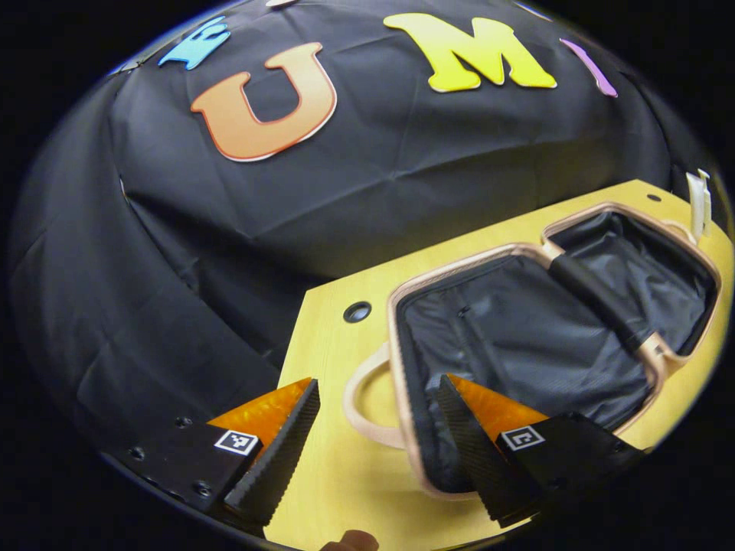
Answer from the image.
**Less than 30 inches from the camera: is that where the wooden table at 329,306 is?**
Yep

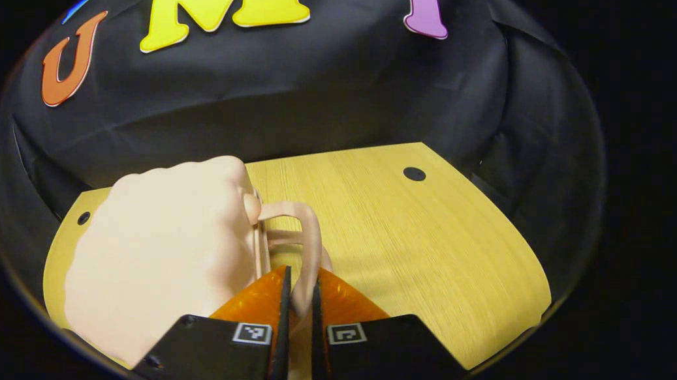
**Less than 8 inches from the camera: is that where the closed pale pink hard-shell suitcase at 163,251 is?**
Yep

